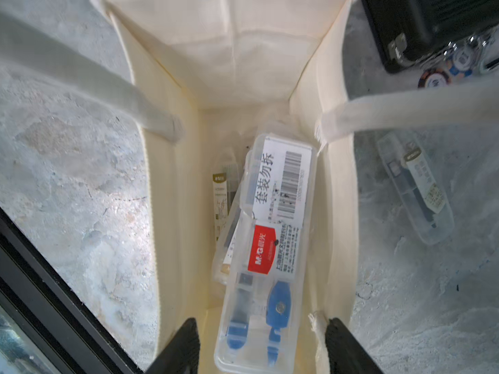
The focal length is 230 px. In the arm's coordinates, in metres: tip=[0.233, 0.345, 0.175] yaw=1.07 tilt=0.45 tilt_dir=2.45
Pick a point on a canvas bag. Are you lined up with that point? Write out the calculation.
Canvas bag: pixel (244, 46)
Where the gripper would land: (252, 297)
Offset right in the image ≈ -0.005 m
Offset up in the image ≈ 0.135 m
Image right, in the arm's axes = (cos(yaw), sin(yaw)) = (cos(1.07), sin(1.07)) = (0.480, 0.877)
Image up, in the arm's axes = (-sin(yaw), cos(yaw)) = (-0.877, 0.480)
Move = offset right · image right + offset up · image up = -0.005 · (0.480, 0.877) + 0.135 · (-0.877, 0.480) = (-0.121, 0.060) m
Goal = tip + move = (0.233, 0.345) + (-0.121, 0.060) = (0.112, 0.405) m
Length of the move = √((-0.121)² + 0.060²) = 0.135 m
Lined up (within 0.02 m)? 0.135 ≥ 0.02, so no
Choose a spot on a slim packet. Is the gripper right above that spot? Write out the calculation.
Slim packet: pixel (224, 198)
Where the gripper would land: (252, 297)
Offset right in the image ≈ -0.021 m
Offset up in the image ≈ 0.051 m
Image right, in the arm's axes = (cos(yaw), sin(yaw)) = (cos(1.07), sin(1.07)) = (0.480, 0.877)
Image up, in the arm's axes = (-sin(yaw), cos(yaw)) = (-0.877, 0.480)
Move = offset right · image right + offset up · image up = -0.021 · (0.480, 0.877) + 0.051 · (-0.877, 0.480) = (-0.055, 0.006) m
Goal = tip + move = (0.233, 0.345) + (-0.055, 0.006) = (0.178, 0.351) m
Length of the move = √((-0.055)² + 0.006²) = 0.055 m
Lined up (within 0.02 m)? 0.055 ≥ 0.02, so no
